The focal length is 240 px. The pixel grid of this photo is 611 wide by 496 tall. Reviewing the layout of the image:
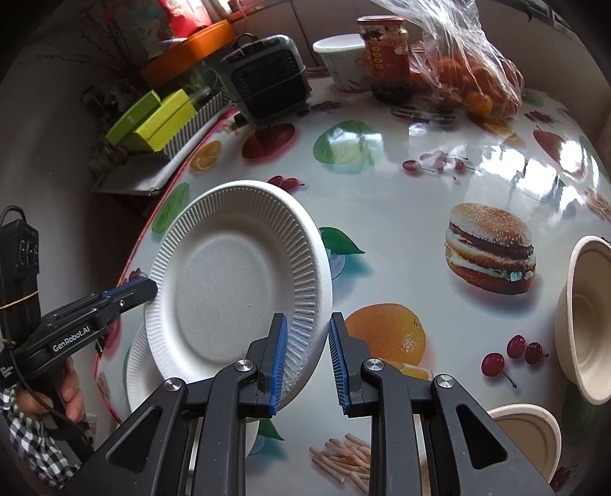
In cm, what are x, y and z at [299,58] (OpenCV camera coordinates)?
(-0.8, -29.2, 25.0)

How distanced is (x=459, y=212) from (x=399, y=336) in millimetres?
121

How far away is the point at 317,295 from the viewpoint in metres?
0.120

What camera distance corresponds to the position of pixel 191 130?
16.73 inches

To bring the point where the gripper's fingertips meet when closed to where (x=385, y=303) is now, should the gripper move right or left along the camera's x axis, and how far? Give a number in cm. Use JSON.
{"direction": "right", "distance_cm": 5.9}

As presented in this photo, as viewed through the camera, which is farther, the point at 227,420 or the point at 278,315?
the point at 278,315

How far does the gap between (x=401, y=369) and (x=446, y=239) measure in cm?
10.9

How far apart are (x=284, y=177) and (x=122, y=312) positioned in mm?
215

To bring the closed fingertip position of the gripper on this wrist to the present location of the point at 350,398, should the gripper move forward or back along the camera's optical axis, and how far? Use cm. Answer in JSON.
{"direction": "back", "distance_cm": 6.3}

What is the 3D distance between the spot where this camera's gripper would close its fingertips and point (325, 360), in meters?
0.051

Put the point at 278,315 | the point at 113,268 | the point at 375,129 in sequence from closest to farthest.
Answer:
1. the point at 278,315
2. the point at 375,129
3. the point at 113,268

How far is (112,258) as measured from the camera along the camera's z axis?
86.0 cm

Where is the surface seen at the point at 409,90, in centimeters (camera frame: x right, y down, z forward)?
(15.1, -24.2, 24.8)

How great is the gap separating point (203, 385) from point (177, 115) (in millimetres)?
567

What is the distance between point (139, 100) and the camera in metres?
0.353

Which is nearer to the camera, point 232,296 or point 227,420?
point 227,420

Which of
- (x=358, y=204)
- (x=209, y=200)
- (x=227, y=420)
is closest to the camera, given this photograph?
(x=227, y=420)

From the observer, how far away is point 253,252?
16.0 cm

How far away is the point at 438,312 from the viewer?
0.488ft

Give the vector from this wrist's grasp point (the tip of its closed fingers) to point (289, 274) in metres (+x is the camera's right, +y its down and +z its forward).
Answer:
(-0.010, -0.028, 0.010)

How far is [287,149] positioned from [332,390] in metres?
0.272

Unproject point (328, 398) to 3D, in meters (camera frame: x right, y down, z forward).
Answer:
(0.017, 0.101, 0.148)

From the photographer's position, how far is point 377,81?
9.82 inches

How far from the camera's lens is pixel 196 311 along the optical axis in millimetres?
165

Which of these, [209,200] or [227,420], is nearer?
[227,420]

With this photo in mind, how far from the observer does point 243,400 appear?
6.5cm

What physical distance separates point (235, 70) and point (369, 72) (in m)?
0.200
